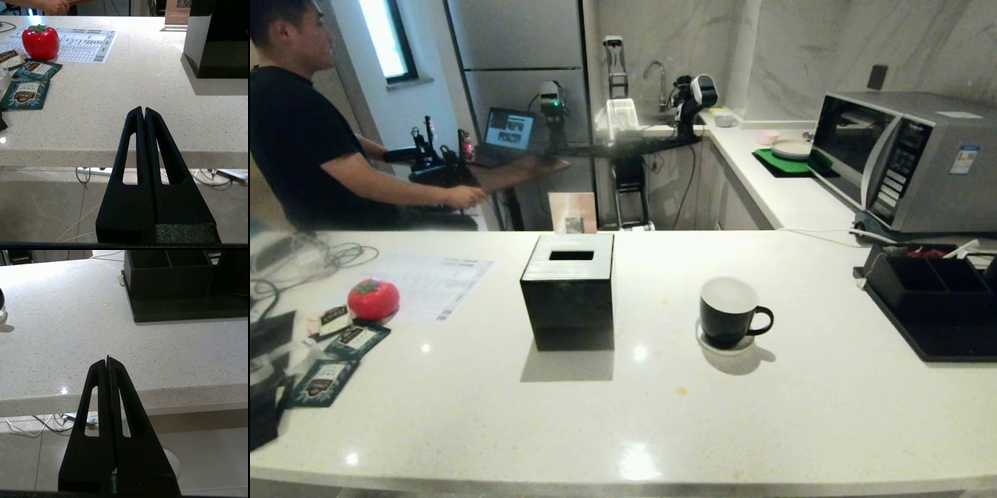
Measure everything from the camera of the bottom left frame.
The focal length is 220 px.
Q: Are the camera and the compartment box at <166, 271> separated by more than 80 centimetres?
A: No
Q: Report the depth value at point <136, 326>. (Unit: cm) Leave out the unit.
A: 40
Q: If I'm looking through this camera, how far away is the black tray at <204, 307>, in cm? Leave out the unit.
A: 46
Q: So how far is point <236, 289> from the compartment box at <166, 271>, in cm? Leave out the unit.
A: 16
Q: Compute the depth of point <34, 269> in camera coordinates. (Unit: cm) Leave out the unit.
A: 56
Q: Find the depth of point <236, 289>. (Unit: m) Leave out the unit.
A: 0.50
